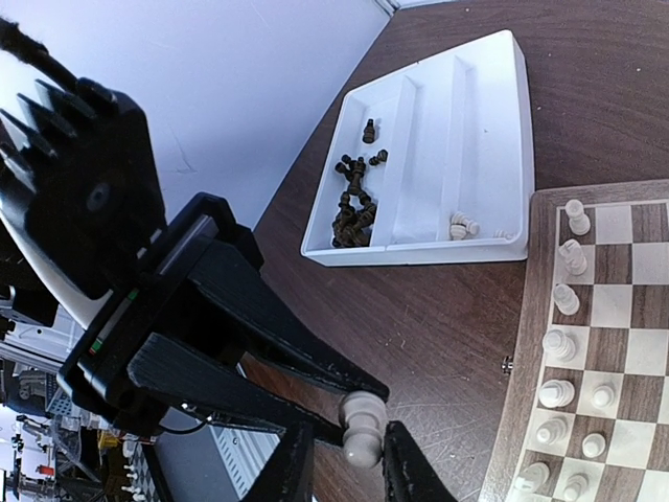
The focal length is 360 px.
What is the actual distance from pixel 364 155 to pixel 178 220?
382 mm

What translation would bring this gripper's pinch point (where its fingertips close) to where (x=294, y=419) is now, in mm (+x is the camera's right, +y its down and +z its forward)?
(-16, -2, 8)

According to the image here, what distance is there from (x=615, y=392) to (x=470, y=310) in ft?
0.489

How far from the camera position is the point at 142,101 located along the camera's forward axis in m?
0.500

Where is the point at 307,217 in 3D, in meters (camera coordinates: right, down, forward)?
(-0.048, -0.047, 0.536)

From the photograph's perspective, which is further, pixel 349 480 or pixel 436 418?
pixel 349 480

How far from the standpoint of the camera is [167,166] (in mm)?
564

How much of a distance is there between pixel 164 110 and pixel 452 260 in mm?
516

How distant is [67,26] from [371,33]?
1.941 feet

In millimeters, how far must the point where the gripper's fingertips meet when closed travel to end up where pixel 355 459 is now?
7

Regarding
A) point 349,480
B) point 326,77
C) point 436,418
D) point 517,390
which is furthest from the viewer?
point 326,77

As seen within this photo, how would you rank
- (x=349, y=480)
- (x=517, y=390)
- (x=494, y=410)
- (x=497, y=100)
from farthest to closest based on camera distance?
1. (x=497, y=100)
2. (x=349, y=480)
3. (x=494, y=410)
4. (x=517, y=390)

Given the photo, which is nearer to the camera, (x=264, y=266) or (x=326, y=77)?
(x=264, y=266)

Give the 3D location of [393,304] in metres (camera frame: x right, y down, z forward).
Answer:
(0.056, 0.059, 0.362)

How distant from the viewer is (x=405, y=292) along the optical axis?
35.9cm

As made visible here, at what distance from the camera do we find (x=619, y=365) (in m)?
0.175

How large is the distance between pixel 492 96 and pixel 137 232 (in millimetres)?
398

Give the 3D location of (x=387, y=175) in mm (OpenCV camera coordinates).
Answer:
(55, -84, 402)

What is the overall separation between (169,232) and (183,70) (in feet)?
1.720

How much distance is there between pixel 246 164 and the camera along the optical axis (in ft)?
2.090

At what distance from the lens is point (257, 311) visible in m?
0.115

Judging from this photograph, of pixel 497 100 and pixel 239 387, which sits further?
pixel 497 100

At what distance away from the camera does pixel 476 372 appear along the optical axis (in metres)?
0.273

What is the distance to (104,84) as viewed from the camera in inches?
17.82

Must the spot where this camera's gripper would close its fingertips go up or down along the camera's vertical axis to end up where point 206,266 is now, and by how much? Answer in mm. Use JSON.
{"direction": "up", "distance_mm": 48}

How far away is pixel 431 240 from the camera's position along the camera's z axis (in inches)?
13.97

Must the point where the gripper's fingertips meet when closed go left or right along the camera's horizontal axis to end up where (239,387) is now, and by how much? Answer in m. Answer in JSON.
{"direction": "left", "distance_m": 0.032}
